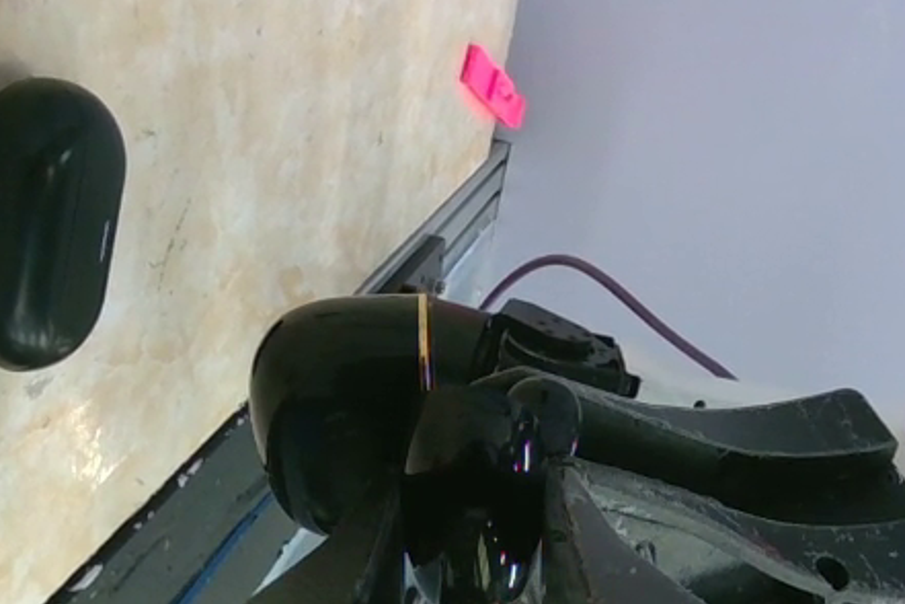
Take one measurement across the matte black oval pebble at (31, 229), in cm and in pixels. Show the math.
Physical span ≈ 6.5 cm
Opposite edges: (8, 369), (56, 81)
Span in pixels = √((56 − 8)² + (369 − 81)²) = 292 px
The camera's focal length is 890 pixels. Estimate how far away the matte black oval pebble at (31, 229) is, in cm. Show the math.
Distance = focal length × physical span ÷ span in pixels = 890 × 6.5 ÷ 292 = 19.8 cm
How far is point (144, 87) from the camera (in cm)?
24.8
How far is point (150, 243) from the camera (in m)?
0.277
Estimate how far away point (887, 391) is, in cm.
80.4
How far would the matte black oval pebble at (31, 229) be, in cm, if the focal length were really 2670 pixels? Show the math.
Distance = focal length × physical span ÷ span in pixels = 2670 × 6.5 ÷ 292 = 59.4 cm
